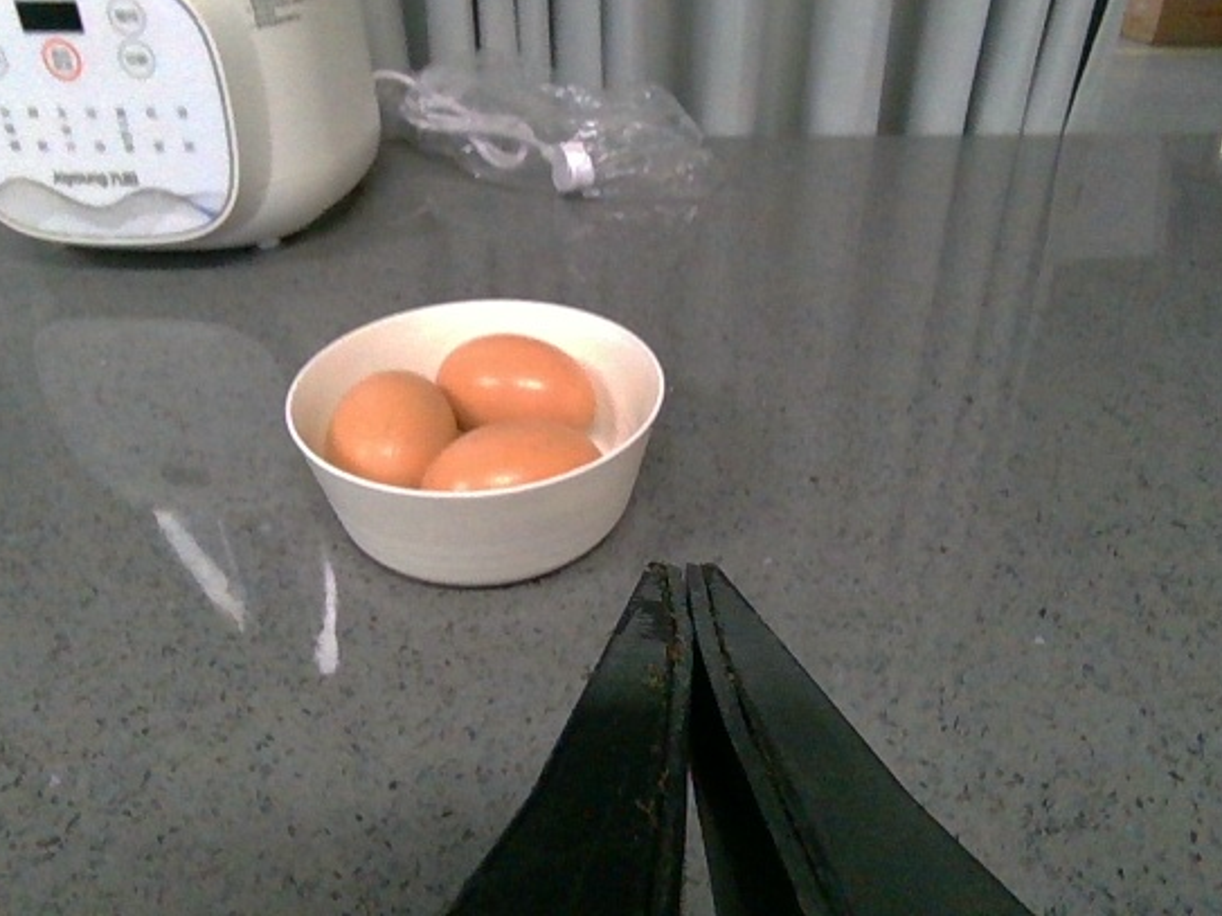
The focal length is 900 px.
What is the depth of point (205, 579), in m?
0.28
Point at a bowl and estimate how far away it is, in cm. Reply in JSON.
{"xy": [507, 534], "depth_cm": 25.3}
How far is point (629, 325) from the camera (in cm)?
42.8
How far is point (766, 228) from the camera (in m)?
0.54
